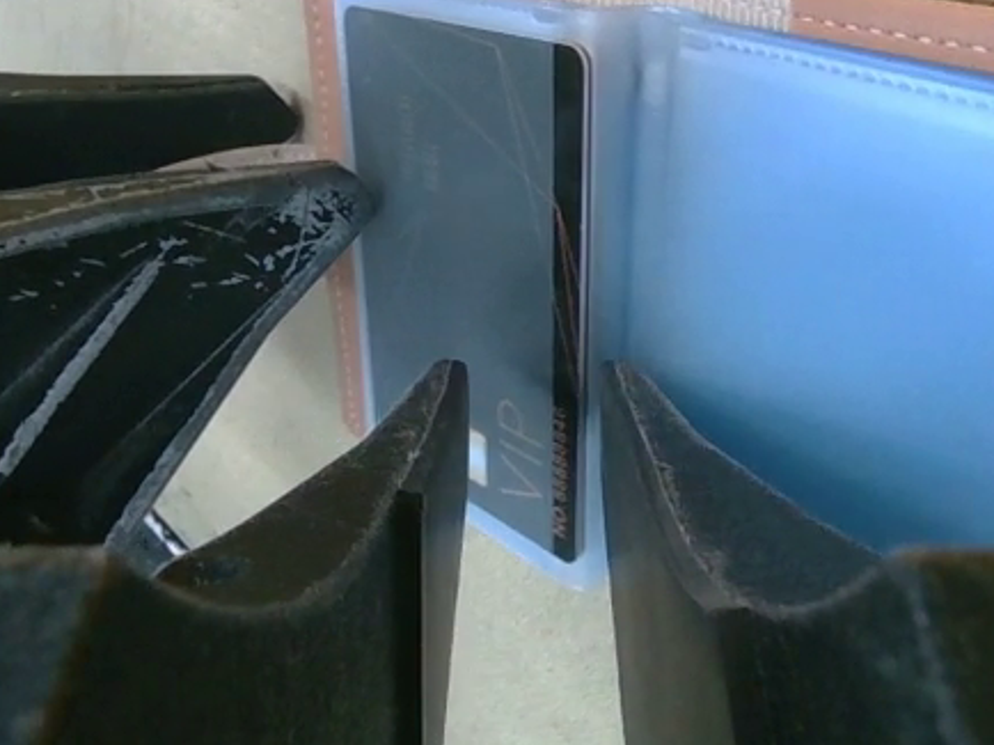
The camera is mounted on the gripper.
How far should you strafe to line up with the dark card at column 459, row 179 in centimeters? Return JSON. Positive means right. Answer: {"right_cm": -1.2}
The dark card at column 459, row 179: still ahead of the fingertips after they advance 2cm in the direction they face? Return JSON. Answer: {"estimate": true}
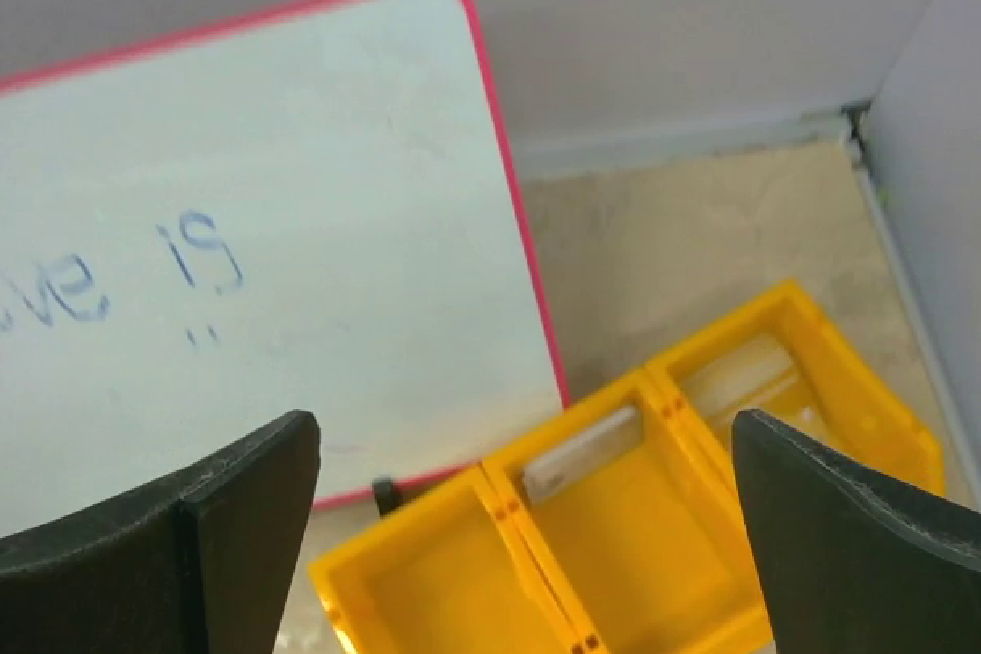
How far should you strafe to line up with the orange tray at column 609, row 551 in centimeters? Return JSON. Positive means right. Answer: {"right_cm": 5.5}
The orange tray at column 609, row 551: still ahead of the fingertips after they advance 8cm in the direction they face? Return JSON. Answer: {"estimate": true}
